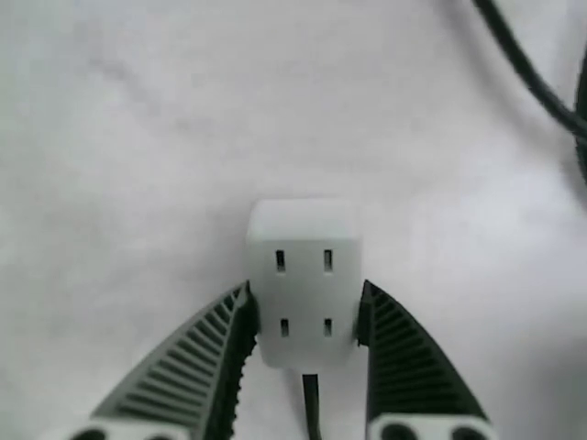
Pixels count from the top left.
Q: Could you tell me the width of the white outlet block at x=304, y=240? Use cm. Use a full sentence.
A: The real-world width of the white outlet block at x=304, y=240 is close to 2.8 centimetres.
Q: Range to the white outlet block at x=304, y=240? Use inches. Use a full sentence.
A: The camera is separated from the white outlet block at x=304, y=240 by 3.9 inches.
